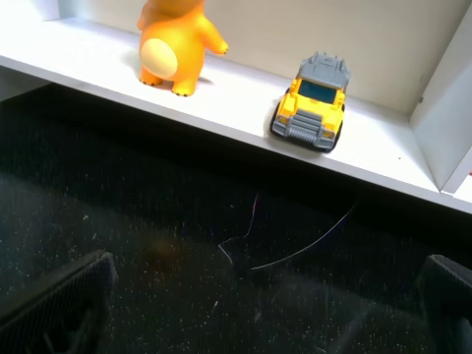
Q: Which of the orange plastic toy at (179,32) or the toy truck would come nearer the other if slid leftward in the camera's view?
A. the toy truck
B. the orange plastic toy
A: A
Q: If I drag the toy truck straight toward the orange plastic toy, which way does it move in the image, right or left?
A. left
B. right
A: A
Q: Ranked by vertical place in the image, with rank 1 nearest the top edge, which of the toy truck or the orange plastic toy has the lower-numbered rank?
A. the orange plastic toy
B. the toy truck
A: A
